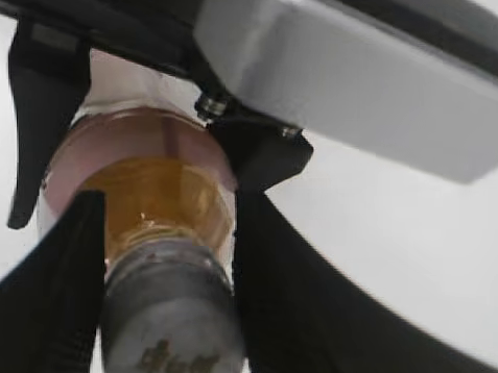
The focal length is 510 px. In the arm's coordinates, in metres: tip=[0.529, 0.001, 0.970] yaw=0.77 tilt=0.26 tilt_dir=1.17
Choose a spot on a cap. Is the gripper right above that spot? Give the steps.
Cap: at (174, 345)
Going straight down, the gripper lands at: (173, 233)
Error right in the picture ≈ -0.006 m
Error up in the picture ≈ -0.006 m
Picture right, in the arm's axes = (cos(yaw), sin(yaw)) = (cos(0.77), sin(0.77)) = (0.718, 0.696)
Picture up, in the arm's axes = (-sin(yaw), cos(yaw)) = (-0.696, 0.718)
Move = error right × picture right + error up × picture up = -0.006 × (0.718, 0.696) + (-0.006) × (-0.696, 0.718) = (0.000, -0.008) m
Goal = tip + move = (0.529, 0.001) + (0.000, -0.008) = (0.529, -0.007) m
Length of the move = √(0.000² + (-0.008)²) = 0.008 m
Lined up (within 0.02 m)? 0.008 < 0.02, so yes
